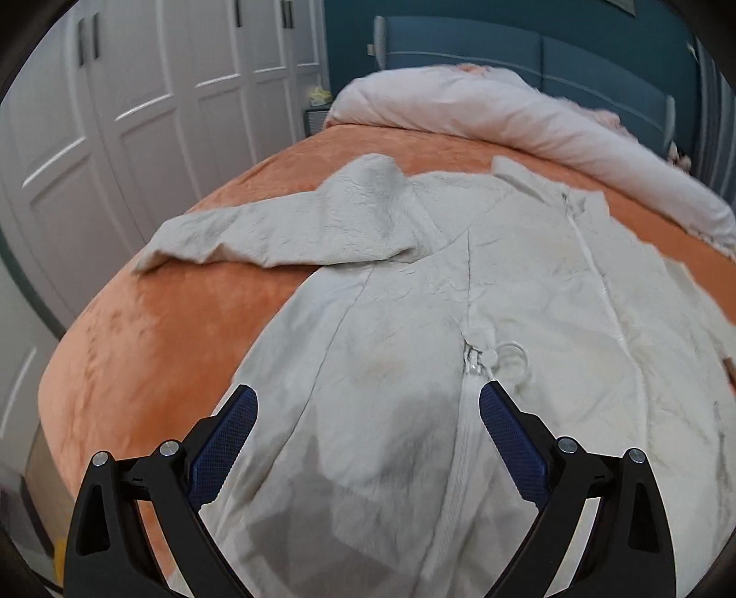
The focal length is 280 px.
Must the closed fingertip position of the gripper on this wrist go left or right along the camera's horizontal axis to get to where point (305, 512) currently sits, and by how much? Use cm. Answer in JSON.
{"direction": "left", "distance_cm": 2.9}

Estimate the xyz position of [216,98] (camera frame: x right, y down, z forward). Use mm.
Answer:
(-680, -938, 875)

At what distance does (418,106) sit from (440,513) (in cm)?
94.0

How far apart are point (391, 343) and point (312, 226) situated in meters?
0.188

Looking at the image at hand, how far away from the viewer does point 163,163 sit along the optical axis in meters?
0.785

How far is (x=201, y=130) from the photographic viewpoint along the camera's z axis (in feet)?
2.911

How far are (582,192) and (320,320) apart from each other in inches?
20.08

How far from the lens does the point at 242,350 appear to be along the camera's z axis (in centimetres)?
22.9

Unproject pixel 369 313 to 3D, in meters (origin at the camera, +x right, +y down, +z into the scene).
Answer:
(0.000, 0.003, 0.217)

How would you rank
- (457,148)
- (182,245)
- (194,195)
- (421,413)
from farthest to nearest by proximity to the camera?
1. (194,195)
2. (457,148)
3. (182,245)
4. (421,413)

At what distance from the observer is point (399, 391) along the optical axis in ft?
0.509

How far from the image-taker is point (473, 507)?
106 millimetres

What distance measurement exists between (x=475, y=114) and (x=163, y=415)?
94.1cm

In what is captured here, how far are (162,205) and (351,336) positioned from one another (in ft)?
3.671

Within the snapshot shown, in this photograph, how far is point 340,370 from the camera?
0.567 feet

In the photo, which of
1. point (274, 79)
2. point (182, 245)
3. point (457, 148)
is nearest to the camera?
point (182, 245)

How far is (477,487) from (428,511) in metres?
0.027

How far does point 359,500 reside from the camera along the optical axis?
11.1 cm

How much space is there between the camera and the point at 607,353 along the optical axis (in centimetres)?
16.0

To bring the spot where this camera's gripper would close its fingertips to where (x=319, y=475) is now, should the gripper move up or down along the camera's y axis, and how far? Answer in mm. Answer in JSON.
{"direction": "down", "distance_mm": 47}

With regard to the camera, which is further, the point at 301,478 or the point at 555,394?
the point at 555,394

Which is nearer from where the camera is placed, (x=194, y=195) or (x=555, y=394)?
(x=555, y=394)

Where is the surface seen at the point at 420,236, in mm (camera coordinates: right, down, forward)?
(54, -76, 290)

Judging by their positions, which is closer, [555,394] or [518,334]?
[555,394]

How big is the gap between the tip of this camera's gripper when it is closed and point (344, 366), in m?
0.047

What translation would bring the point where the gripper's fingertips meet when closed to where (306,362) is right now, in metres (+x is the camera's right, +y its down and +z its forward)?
(-0.042, 0.001, 0.054)

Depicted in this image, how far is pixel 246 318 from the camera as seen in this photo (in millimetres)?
254
